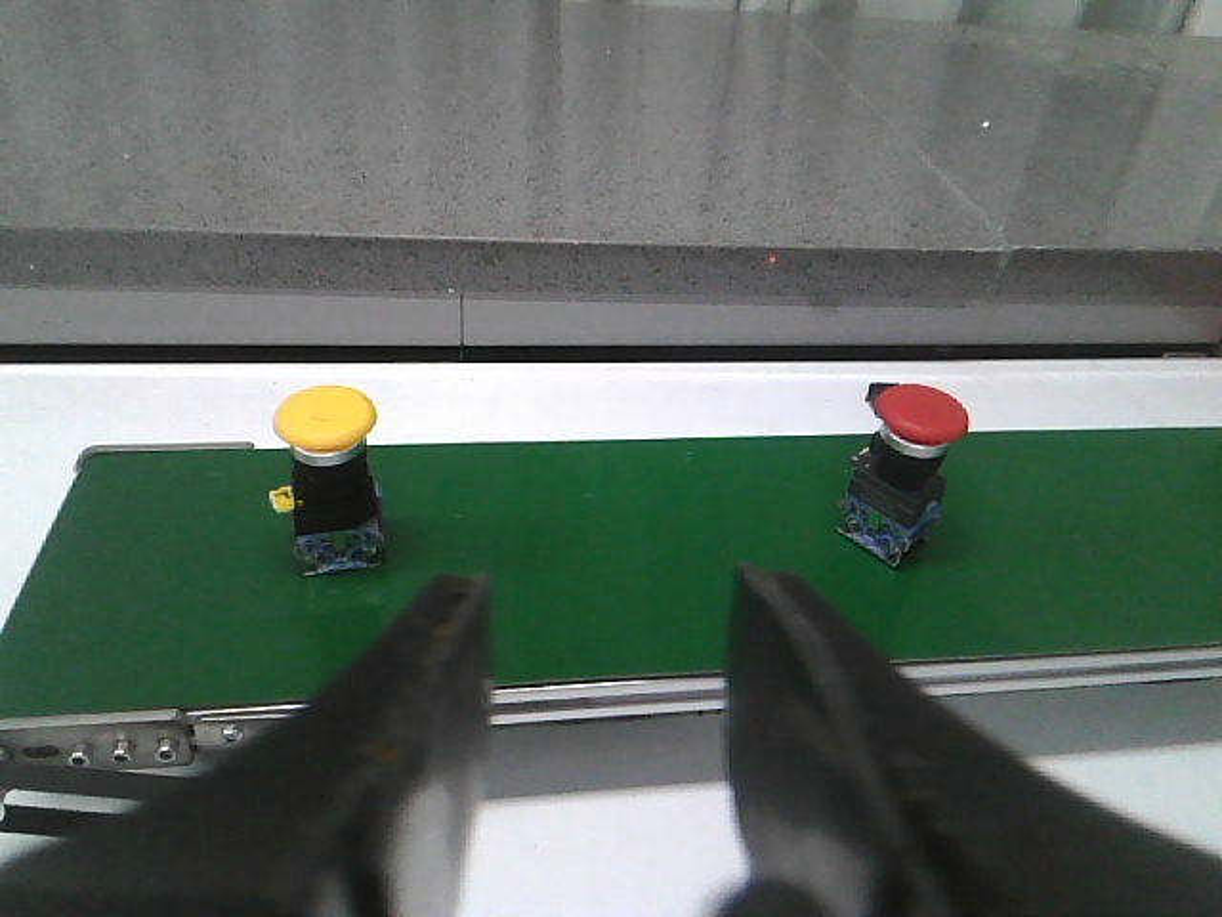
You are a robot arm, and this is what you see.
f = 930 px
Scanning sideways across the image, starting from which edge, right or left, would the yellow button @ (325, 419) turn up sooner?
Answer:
left
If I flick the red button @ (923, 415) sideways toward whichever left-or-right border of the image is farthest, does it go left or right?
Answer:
left
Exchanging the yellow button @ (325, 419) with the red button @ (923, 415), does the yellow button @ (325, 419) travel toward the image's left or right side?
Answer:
right
